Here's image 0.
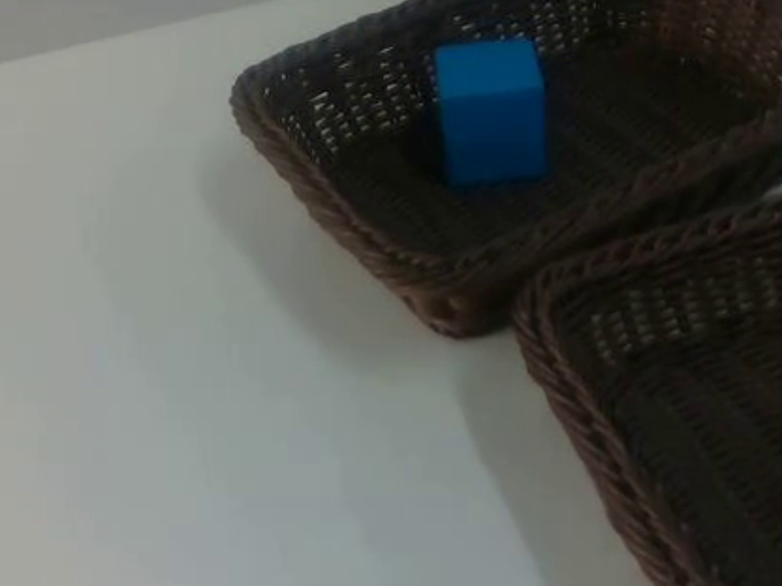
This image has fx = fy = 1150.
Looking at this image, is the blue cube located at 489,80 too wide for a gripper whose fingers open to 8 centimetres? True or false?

False

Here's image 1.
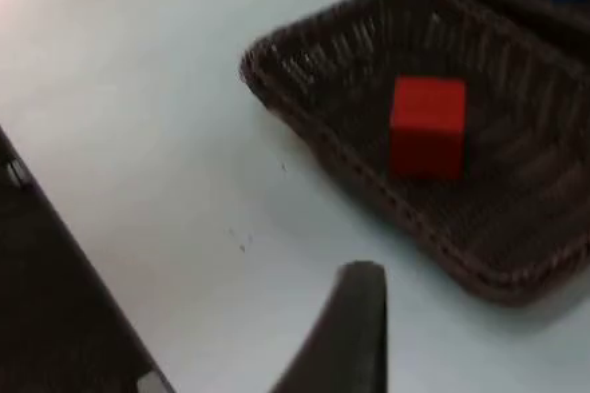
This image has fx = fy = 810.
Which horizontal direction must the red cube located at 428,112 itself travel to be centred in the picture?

Left

